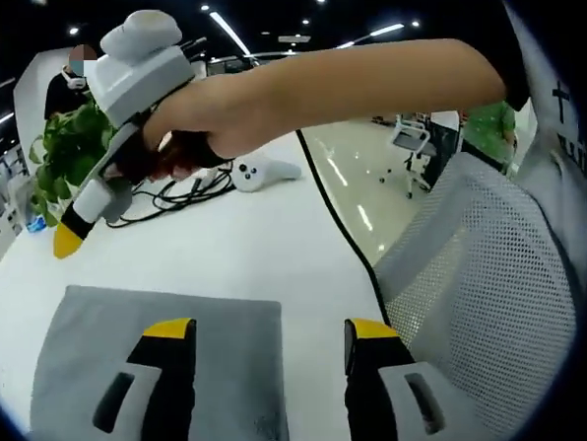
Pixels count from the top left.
Query: Please give distance of the white desk located at (x=236, y=253) from the spot at (x=303, y=59).
Result: That's roughly 22.5cm.
Query: quick check: the white desk located at (x=236, y=253) or the spot at (x=300, y=48) closer to cam?
Result: The white desk located at (x=236, y=253) is closer to the camera.
Query: Roughly how far is the spot at (x=406, y=351) from the spot at (x=195, y=293) in the actual scene?
Result: approx 21.0cm
Query: Estimate the camera's range to the spot at (x=341, y=134).
Result: Approximately 387.9cm.
Query: Between the spot at (x=406, y=351) and the spot at (x=313, y=278), how much farther out is the latter?
Result: Roughly 15.6cm.
Query: please estimate depth for the spot at (x=303, y=59)
Result: The camera is 10.0cm from the spot at (x=303, y=59).
Query: distance camera the spot at (x=195, y=293)
Result: Estimated at 20.4cm.
